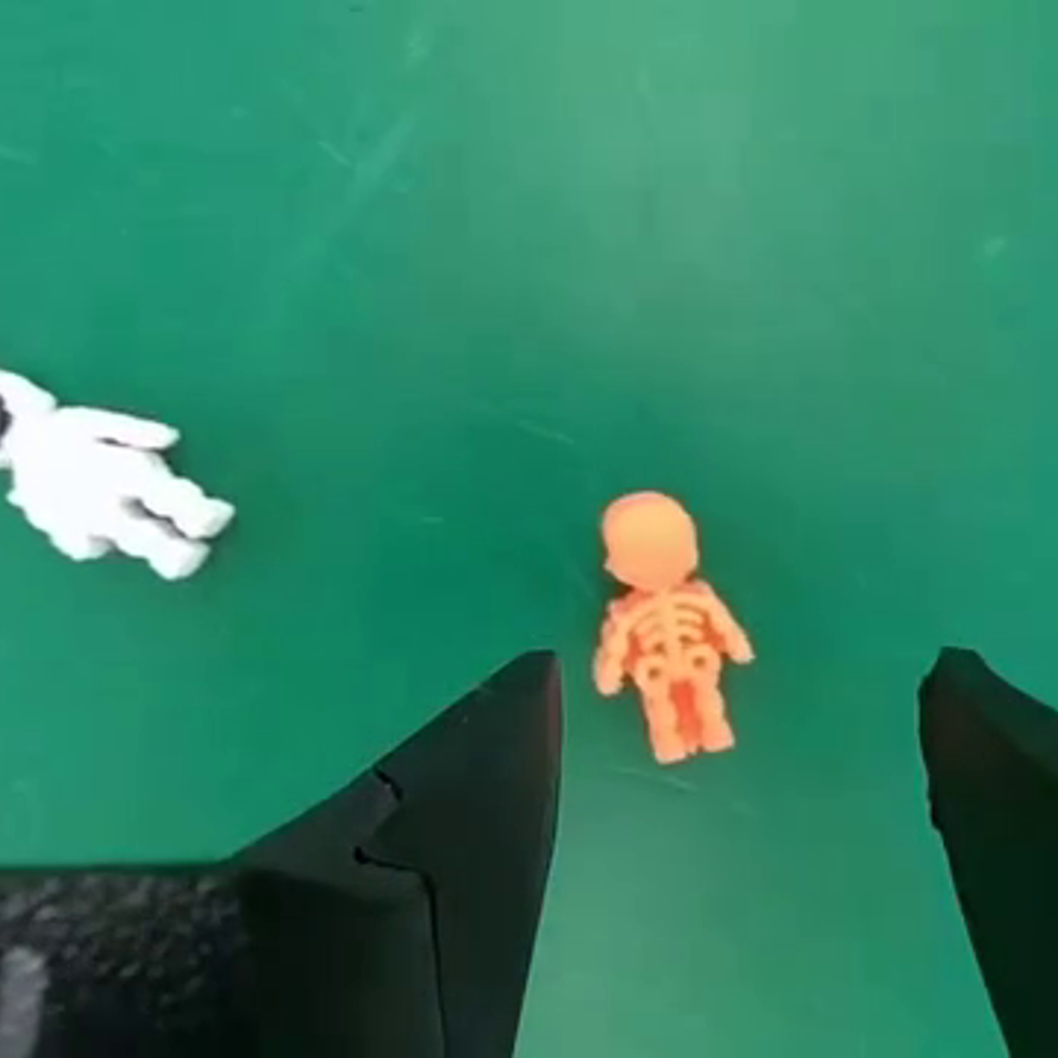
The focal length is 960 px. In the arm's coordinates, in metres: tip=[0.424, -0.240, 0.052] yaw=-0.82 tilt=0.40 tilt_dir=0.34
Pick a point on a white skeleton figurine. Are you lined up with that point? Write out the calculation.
White skeleton figurine: at (69, 468)
Going straight down, the gripper lands at: (702, 660)
Gap right in the image ≈ -0.089 m
Gap up in the image ≈ 0.027 m
Image right, in the arm's axes = (cos(yaw), sin(yaw)) = (cos(-0.82), sin(-0.82)) = (0.682, -0.731)
Image up, in the arm's axes = (-sin(yaw), cos(yaw)) = (0.731, 0.682)
Move = gap right × image right + gap up × image up = -0.089 × (0.682, -0.731) + 0.027 × (0.731, 0.682) = (-0.041, 0.083) m
Target = tip + move = (0.424, -0.240) + (-0.041, 0.083) = (0.383, -0.157) m
Distance to move = √((-0.041)² + 0.083²) = 0.093 m
Lined up (within 0.02 m)? 0.093 ≥ 0.02, so no
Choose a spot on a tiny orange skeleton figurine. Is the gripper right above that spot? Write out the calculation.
Tiny orange skeleton figurine: at (662, 624)
Going straight down, the gripper lands at: (702, 660)
Gap right in the image ≈ -0.006 m
Gap up in the image ≈ 0.005 m
Image right, in the arm's axes = (cos(yaw), sin(yaw)) = (cos(-0.82), sin(-0.82)) = (0.682, -0.731)
Image up, in the arm's axes = (-sin(yaw), cos(yaw)) = (0.731, 0.682)
Move = gap right × image right + gap up × image up = -0.006 × (0.682, -0.731) + 0.005 × (0.731, 0.682) = (0.000, 0.008) m
Target = tip + move = (0.424, -0.240) + (0.000, 0.008) = (0.424, -0.232) m
Distance to move = √(0.000² + 0.008²) = 0.008 m
Lined up (within 0.02 m)? 0.008 < 0.02, so yes
